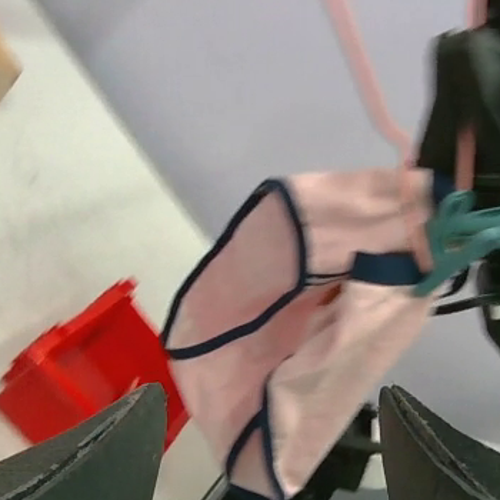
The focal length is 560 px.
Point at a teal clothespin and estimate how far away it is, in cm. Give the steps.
Location: (462, 233)
Edge pixels: (451, 195), (480, 258)
Size in pixels = √((480 - 451)² + (258 - 195)²) = 69 px
Real size ≈ 3.5 cm
Depth = focal length × real size / size in pixels = 560 × 3.5 / 69 = 28.4 cm
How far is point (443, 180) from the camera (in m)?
0.29
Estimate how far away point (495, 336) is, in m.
0.42
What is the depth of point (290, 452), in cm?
35.3
